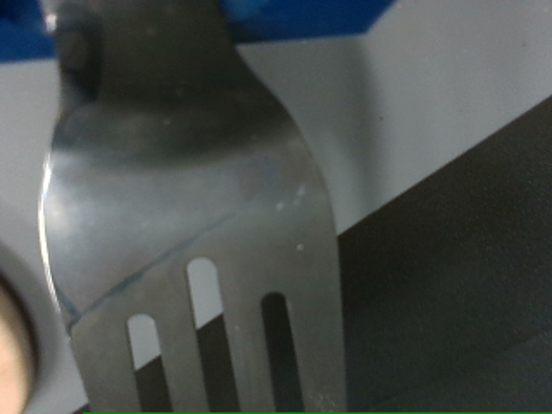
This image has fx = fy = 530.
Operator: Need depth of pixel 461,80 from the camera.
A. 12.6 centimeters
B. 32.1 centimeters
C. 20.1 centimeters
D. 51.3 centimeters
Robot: A. 12.6 centimeters
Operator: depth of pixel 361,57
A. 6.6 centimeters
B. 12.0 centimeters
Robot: B. 12.0 centimeters
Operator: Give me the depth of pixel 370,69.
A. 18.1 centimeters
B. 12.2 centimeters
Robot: B. 12.2 centimeters
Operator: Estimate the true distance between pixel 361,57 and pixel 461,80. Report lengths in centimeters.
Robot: 2.5 centimeters.
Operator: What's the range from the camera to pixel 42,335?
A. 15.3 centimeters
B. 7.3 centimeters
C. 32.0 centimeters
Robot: A. 15.3 centimeters
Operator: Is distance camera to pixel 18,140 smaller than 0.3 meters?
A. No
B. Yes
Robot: B. Yes
